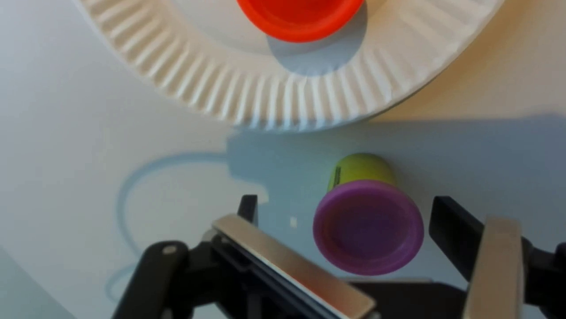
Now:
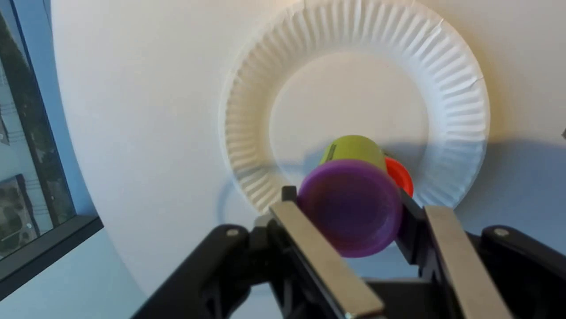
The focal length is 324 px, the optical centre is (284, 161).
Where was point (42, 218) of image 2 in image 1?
out of view
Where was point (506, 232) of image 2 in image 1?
on the gripper
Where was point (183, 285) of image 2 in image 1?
on the gripper
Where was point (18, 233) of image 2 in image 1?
out of view
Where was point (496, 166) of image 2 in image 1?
[513, 24]
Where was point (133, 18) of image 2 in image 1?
out of view
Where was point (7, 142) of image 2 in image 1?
out of view
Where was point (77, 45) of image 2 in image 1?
out of view
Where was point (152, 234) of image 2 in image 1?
out of view
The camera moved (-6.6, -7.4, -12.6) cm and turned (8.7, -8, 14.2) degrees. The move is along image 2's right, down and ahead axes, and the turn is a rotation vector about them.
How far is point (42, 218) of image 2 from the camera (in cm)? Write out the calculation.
Match in image 1: out of view, so can't triangulate
Depth by eye ~ 133.3 cm
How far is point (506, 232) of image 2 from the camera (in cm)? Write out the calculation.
Match in image 1: it moves with the camera, so can't triangulate
Depth by eye ~ 11.9 cm
